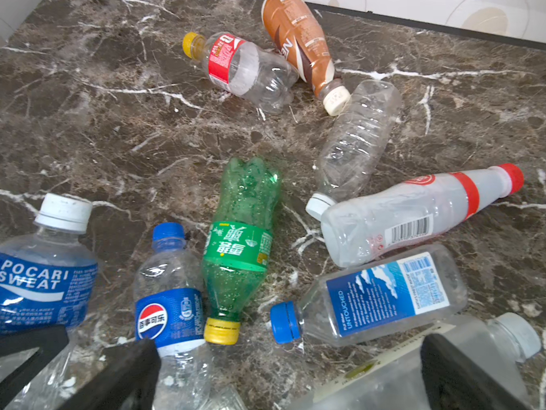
the green bottle located at (x=238, y=247) width, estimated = 5.6 cm
the frosted bottle located at (x=388, y=220) observed depth = 23.3 cm
the green bottle located at (x=238, y=247) depth from viewpoint = 23.4 cm
